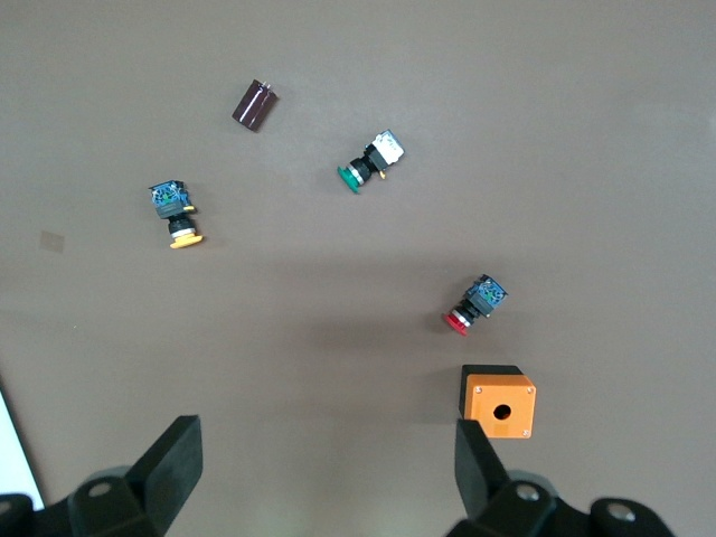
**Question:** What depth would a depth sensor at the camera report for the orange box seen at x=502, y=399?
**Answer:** Around 530 mm.

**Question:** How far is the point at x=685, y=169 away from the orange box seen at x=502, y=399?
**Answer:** Around 364 mm.

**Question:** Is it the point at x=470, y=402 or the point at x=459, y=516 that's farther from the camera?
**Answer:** The point at x=459, y=516.

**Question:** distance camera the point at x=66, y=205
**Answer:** Around 546 mm.

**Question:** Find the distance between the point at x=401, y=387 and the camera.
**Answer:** Around 593 mm.

